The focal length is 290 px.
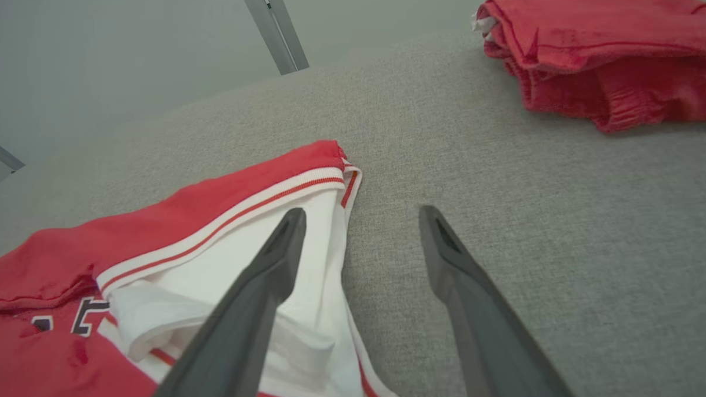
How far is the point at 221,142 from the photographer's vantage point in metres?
0.278

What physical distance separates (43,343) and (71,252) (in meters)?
0.063

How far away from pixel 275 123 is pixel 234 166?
0.197 feet

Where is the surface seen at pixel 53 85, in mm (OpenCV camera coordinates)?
(-786, -297, 718)

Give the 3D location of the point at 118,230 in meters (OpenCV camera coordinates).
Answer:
(-0.168, 0.023, 0.205)

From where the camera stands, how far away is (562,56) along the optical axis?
0.146 m

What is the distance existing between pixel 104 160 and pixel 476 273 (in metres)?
0.437

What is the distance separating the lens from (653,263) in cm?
12.0

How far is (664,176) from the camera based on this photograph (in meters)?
0.141

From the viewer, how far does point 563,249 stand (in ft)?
0.438

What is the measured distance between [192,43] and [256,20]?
0.163m

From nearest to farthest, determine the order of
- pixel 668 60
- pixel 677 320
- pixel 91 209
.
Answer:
1. pixel 677 320
2. pixel 668 60
3. pixel 91 209

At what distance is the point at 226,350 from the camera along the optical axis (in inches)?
2.38

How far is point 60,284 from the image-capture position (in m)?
0.195

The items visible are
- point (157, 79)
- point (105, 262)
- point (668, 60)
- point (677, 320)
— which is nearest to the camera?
point (677, 320)

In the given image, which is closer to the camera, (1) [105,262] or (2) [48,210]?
(1) [105,262]

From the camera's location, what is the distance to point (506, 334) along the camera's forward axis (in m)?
0.064

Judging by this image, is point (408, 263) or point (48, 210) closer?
point (408, 263)

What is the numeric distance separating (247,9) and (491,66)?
0.570 m

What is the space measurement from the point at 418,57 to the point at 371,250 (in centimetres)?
22.2

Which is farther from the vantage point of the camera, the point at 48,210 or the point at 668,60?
the point at 48,210

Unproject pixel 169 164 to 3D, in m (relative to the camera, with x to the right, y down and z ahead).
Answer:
(-0.179, -0.033, 0.280)

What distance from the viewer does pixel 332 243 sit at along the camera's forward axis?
15.0 cm
